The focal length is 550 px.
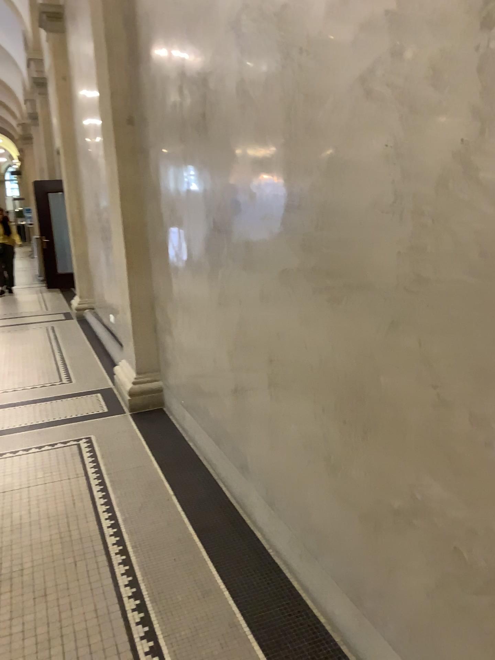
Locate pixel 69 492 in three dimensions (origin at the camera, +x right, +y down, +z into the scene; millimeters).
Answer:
(-999, 918, 3068)

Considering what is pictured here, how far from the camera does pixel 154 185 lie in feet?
12.3

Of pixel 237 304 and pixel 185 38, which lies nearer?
pixel 237 304

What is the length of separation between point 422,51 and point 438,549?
1186 millimetres

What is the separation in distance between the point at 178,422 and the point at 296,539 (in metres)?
1.91

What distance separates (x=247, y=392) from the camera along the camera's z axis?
98.8 inches

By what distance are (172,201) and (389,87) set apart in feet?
6.84

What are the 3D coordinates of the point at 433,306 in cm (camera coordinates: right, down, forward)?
(43, -5, 129)

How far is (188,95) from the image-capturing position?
277 cm

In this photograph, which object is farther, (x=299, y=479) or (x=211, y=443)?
(x=211, y=443)

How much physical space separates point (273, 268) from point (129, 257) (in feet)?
7.78

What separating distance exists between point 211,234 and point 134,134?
172 cm

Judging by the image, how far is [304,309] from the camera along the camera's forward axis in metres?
1.91

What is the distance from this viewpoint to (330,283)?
1725 mm

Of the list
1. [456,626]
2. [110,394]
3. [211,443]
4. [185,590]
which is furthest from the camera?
[110,394]

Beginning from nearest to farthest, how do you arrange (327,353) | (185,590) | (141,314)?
(327,353)
(185,590)
(141,314)

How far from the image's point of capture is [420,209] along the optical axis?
4.25ft

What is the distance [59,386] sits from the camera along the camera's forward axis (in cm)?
479

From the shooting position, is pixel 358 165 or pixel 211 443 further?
pixel 211 443

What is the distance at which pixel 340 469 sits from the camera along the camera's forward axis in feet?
5.93

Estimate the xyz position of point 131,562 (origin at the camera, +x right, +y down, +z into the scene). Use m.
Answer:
(-0.52, 1.04, 2.43)

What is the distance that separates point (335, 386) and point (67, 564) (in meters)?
1.54

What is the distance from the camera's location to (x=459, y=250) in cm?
119
